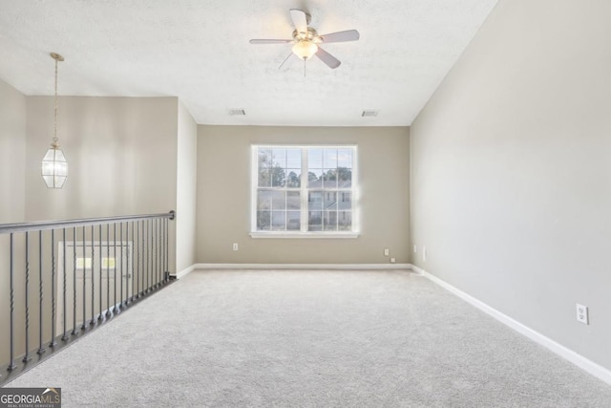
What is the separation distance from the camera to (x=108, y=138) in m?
4.18

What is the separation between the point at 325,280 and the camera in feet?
13.7

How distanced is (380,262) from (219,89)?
11.8 ft

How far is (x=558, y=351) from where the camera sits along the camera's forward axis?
2.04 meters

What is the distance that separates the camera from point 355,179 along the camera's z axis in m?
5.08

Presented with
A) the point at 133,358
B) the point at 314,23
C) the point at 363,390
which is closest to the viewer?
the point at 363,390

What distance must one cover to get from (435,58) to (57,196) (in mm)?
5190

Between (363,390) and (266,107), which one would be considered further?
(266,107)

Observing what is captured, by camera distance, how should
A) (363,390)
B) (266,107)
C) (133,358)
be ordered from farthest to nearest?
(266,107) > (133,358) > (363,390)

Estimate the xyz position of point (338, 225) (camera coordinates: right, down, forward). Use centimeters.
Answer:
(56, 36, 511)

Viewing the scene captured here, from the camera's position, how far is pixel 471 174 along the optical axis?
10.5 feet

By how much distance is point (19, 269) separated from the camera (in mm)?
4133

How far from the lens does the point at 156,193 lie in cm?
416

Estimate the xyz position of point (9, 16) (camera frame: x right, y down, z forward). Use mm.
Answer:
(-2837, -1791, 2881)

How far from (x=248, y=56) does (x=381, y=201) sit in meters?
2.95

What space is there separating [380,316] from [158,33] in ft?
11.7

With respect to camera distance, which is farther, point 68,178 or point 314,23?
point 68,178

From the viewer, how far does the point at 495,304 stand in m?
2.75

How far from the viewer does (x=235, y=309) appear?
297 centimetres

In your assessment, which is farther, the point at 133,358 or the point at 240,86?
the point at 240,86

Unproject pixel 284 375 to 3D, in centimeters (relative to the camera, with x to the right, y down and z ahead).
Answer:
(-12, 100, 177)

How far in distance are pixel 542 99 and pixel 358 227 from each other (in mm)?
3127

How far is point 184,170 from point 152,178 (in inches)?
18.1
